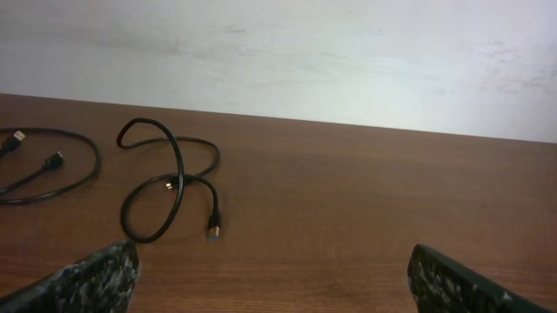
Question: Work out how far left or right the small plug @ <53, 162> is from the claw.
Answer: left by 31.2 cm

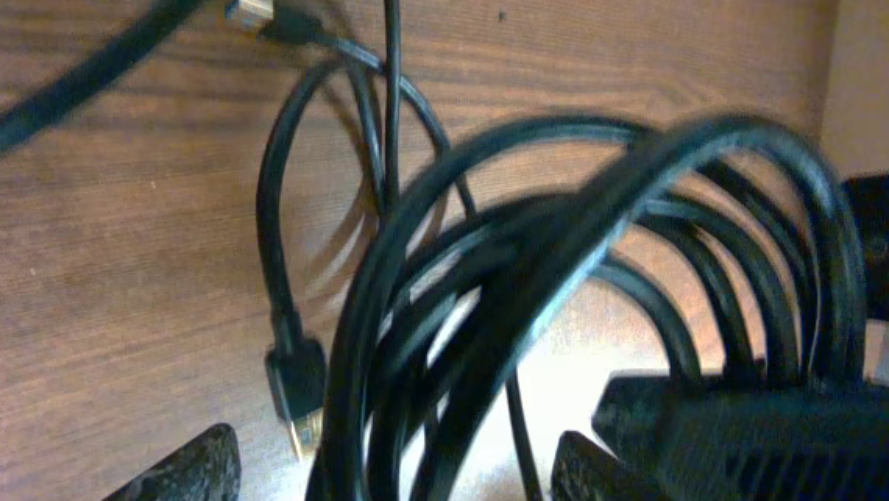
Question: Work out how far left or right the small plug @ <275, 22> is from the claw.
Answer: left by 4.6 cm

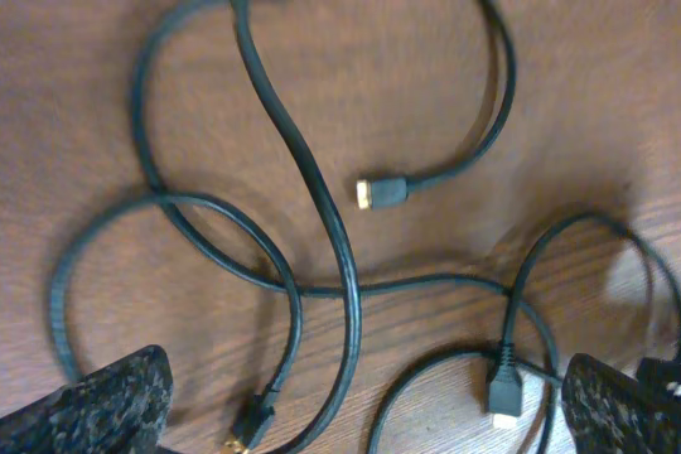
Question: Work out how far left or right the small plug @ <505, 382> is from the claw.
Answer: right by 7.5 cm

